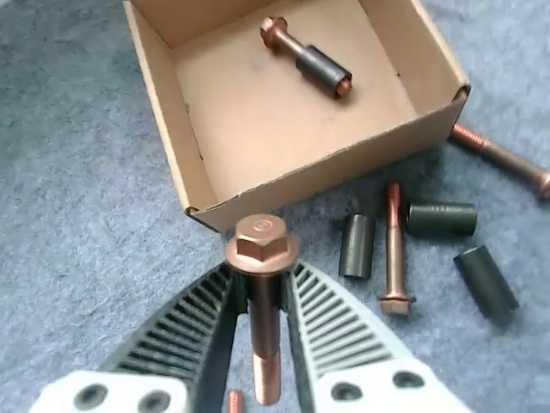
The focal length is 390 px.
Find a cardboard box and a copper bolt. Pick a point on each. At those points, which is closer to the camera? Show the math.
Cardboard box: at (254, 139), depth ≈ 25.8 cm
Copper bolt: at (534, 172), depth ≈ 21.1 cm
Depths: 21.1 < 25.8
Answer: copper bolt
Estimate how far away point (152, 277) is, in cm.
25.0
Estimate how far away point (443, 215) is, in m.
0.209
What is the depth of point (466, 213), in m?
0.207
